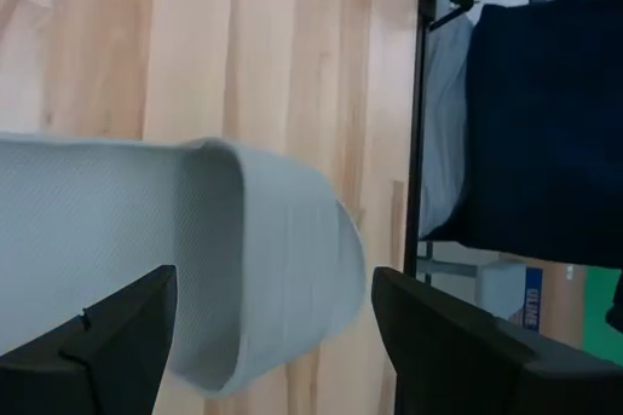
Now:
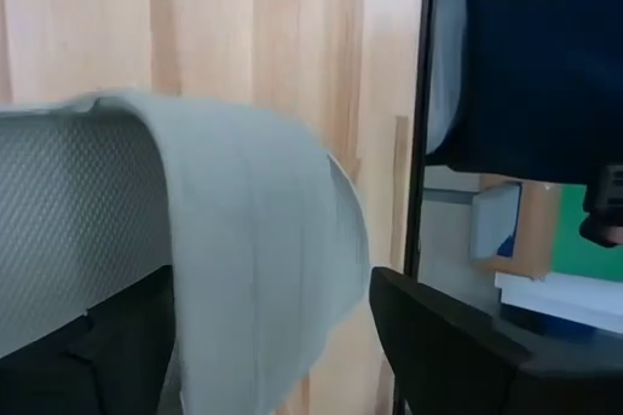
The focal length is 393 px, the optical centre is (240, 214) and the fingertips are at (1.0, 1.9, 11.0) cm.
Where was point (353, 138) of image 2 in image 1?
[358, 193]
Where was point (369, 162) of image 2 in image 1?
[371, 213]
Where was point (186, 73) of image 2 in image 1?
[242, 137]
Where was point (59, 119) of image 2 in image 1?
[179, 153]
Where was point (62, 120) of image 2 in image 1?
[180, 154]
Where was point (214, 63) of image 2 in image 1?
[261, 133]
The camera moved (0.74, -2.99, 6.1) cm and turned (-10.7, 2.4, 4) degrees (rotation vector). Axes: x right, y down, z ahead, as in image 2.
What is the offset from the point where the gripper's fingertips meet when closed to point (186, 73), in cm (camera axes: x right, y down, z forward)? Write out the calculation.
In image 1: (242, 137)
Lens distortion: small
Corrected for the turn = (242, 137) rotated by (10.7, -2.4, -4) degrees = (217, 58)
Shift in x = 217 - 186 = 31 px
Pixels from centre = 217 - 240 = -23 px
Depth = (focal length · move right - pixels from centre · move ahead) / shift = (393 · 0.74 - (-23) · 6.1) / 31 = (290.82 - (-140.3)) / 31 = 431.12 / 31 = 13.9 cm
Right of the camera = (x - centre x) · depth / focal length = (186 - 240) · 13.9 / 393 = -1.9 cm
Down from the camera = (y - centre y) · depth / focal length = (73 - 214) · 13.9 / 393 = -5.0 cm
Offset = (right, down, depth) - fingertips = (-1.9, -5.0, 13.9) - (1.0, 1.9, 11.0) = (-2.9, -6.9, 2.9) cm
Between the fingers? no
